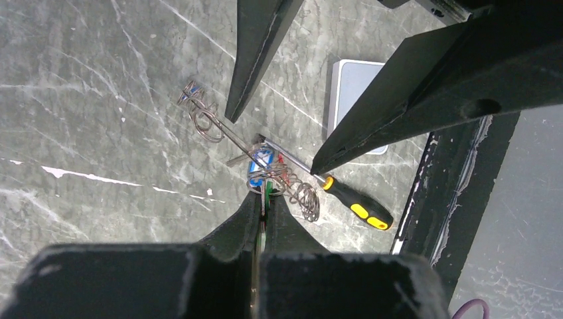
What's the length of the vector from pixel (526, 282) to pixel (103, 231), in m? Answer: 0.607 metres
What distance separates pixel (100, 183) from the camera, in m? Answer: 0.315 metres
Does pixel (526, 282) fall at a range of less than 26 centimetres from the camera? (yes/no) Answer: No
